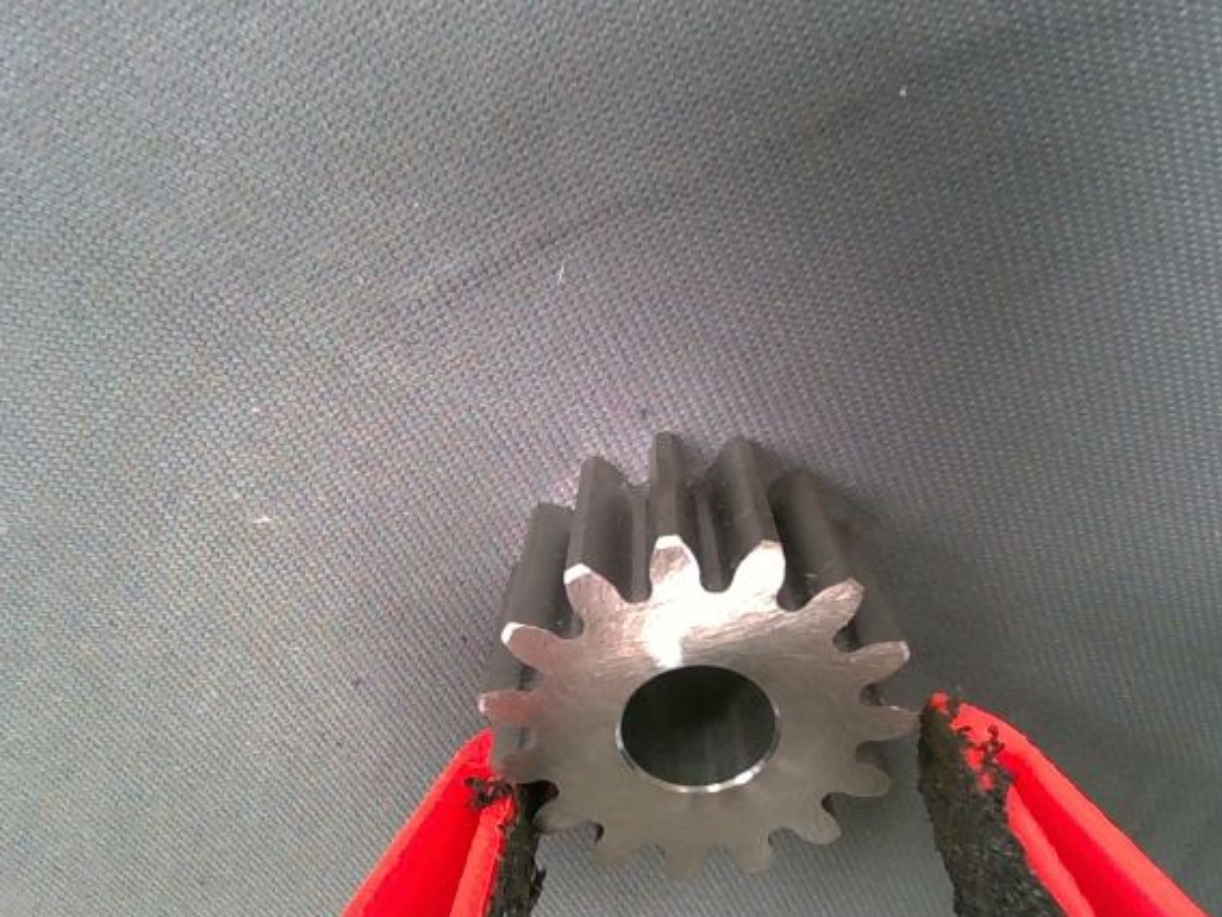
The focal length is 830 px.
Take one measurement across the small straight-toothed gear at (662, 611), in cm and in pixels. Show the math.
Real size ≈ 4.7 cm
Edges: (598, 458), (767, 861)
Size in the image = sqrt((767 - 598)^2 + (861 - 458)^2) = 437 px
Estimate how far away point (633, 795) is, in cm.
8.2
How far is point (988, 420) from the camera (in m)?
0.096
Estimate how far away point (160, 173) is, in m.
0.081
